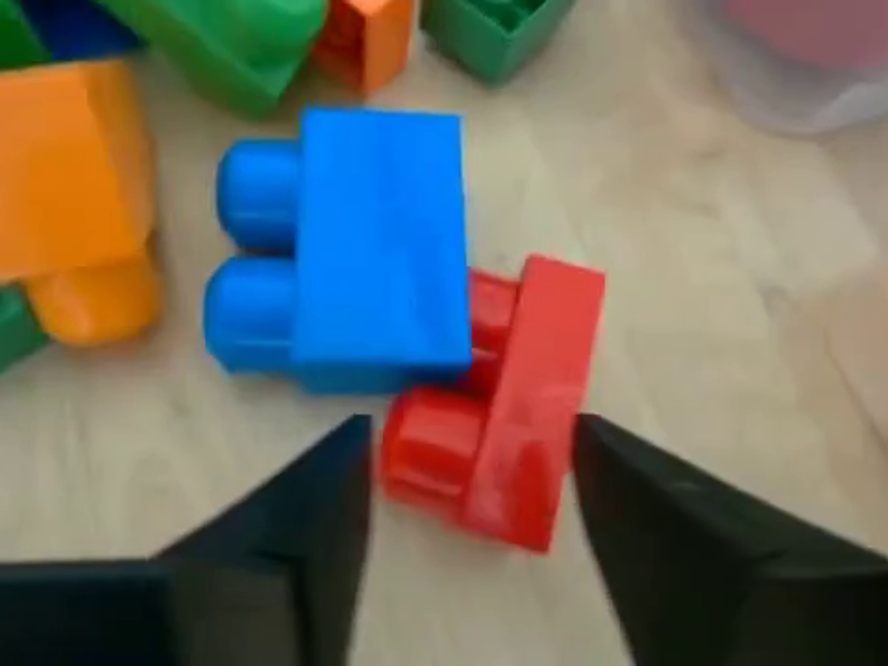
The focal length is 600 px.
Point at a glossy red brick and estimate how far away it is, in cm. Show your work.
Location: (496, 430)
Edges: (458, 526), (517, 277)
Size in pixels = sqrt((517 - 458)^2 + (526 - 277)^2) = 256 px
Actual size: about 5.5 cm
Distance from the camera = focal length * actual size / size in pixels = 600 * 5.5 / 256 = 12.9 cm
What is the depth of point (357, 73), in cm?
17.8
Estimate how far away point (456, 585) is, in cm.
14.2
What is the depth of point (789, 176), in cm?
19.0
